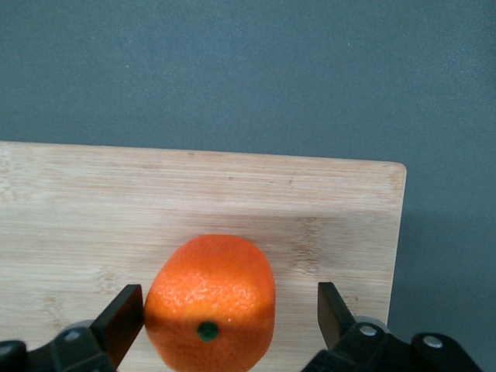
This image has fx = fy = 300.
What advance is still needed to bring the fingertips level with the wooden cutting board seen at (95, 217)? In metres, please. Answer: 0.022 m.
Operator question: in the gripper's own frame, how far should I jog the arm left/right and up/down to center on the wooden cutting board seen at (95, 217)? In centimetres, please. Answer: Go 8.4 cm left and 4.3 cm up.
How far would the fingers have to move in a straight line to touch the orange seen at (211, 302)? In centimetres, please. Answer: My estimate: 3.6 cm.
